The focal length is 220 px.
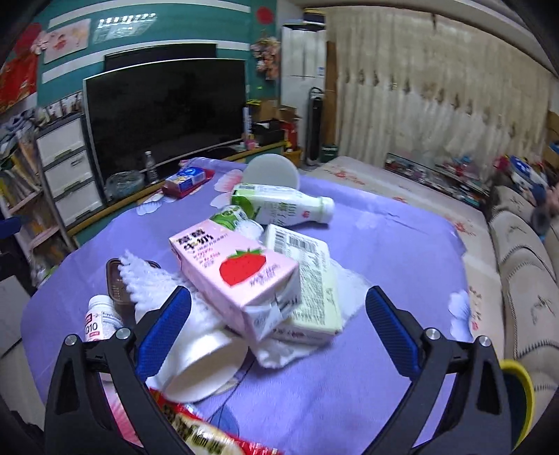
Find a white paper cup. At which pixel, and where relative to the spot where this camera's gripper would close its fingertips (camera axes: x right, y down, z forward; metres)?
[206, 364], offset (-0.050, 0.056, -0.008)

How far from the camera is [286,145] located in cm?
217.3

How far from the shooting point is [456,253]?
25.6 centimetres

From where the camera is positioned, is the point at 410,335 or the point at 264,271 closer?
the point at 410,335

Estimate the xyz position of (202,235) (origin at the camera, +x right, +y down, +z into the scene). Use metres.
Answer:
(-0.066, 0.005, 0.181)

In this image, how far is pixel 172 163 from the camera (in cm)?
151.0

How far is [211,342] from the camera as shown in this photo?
0.12 meters

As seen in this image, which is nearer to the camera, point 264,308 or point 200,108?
point 264,308

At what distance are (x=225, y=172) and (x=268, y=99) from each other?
1963 mm

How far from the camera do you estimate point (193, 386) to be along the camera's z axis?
12.0 centimetres

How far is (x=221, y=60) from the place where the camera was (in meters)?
1.40

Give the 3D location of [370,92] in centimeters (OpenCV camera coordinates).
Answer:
(111.5, -165.1, 203.4)

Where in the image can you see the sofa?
(524, 263)

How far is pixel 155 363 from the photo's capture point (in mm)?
61

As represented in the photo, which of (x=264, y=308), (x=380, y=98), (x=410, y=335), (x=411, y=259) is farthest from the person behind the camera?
(x=380, y=98)

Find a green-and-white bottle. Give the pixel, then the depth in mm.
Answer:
(280, 208), 300 mm

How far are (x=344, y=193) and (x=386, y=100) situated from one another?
2.47 m

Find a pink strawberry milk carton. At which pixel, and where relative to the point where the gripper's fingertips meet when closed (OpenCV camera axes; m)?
(238,273), offset (-0.025, -0.010, -0.001)

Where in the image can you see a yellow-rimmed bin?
(517, 396)

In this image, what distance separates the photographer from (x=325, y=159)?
8.191 ft

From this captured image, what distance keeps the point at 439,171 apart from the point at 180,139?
8.513 ft

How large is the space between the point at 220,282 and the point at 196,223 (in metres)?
0.23
